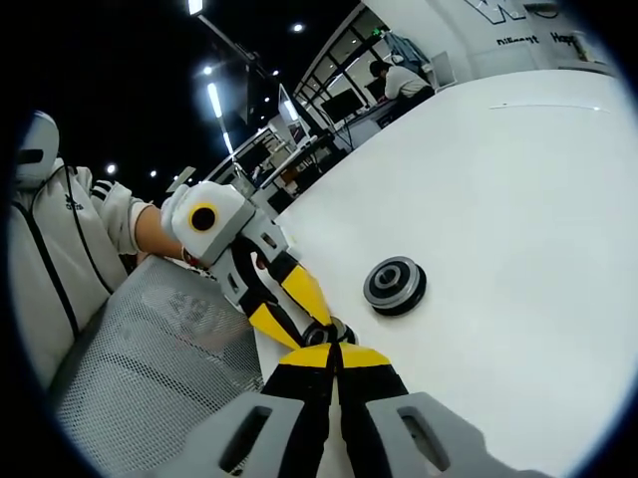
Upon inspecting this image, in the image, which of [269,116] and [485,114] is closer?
[485,114]

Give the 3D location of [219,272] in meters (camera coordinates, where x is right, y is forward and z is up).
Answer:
(-0.107, 0.187, -0.027)

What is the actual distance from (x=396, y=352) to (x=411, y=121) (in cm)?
63.8

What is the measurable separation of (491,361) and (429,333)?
0.045 metres

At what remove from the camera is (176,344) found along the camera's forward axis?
6.69 inches

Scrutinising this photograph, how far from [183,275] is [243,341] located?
0.145 m

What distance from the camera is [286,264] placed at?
0.530ft

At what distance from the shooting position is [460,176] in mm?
196

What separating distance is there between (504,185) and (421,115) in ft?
1.790

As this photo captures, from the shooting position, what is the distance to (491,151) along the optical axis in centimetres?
18.3

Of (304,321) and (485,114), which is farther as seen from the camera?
(485,114)

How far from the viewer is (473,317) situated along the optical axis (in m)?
0.096

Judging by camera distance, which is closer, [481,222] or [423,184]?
[481,222]

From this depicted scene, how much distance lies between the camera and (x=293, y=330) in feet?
0.482

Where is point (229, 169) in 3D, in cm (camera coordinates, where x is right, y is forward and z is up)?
(-266.8, 501.5, 203.6)

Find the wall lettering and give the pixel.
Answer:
[528,39]

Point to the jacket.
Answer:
[60, 239]

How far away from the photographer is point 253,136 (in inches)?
188.42

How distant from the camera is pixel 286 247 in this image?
0.171 metres
